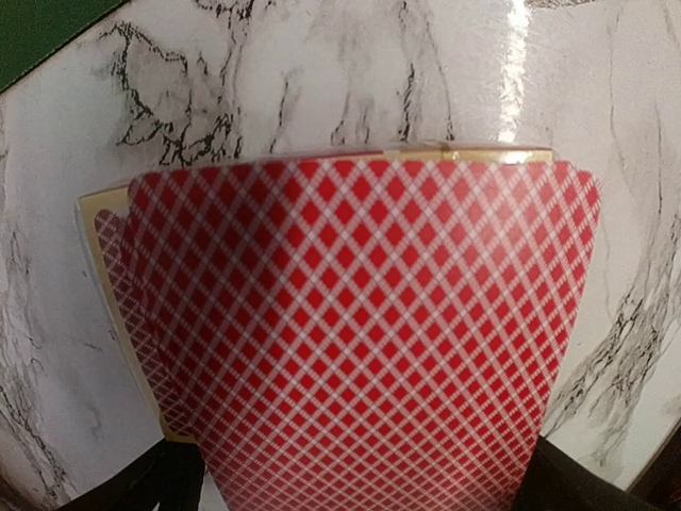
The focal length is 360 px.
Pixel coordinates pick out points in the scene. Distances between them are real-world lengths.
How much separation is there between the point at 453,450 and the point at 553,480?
31mm

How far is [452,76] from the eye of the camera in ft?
0.221

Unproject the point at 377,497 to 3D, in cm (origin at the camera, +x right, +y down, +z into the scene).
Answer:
(0.6, 4.8, 6.3)

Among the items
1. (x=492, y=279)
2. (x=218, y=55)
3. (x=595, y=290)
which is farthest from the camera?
(x=595, y=290)

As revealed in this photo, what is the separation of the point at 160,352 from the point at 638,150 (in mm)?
119

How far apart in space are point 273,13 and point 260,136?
0.091 feet

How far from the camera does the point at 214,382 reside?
0.051 m

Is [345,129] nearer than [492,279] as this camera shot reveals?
No

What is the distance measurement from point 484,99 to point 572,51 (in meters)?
0.029

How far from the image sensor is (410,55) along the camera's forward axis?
0.066m

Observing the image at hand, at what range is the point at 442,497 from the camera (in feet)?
0.208

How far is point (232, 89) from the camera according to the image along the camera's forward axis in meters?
0.068

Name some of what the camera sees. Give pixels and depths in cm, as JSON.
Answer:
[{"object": "tan card box", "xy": [101, 228], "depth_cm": 5.8}]

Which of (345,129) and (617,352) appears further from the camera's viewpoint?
(617,352)

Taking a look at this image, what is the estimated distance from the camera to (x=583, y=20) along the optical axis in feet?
0.199

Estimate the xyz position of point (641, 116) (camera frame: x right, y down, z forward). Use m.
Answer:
(0.079, -0.039, 0.068)

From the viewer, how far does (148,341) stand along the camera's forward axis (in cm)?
6.7

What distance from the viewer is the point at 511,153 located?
0.054 meters
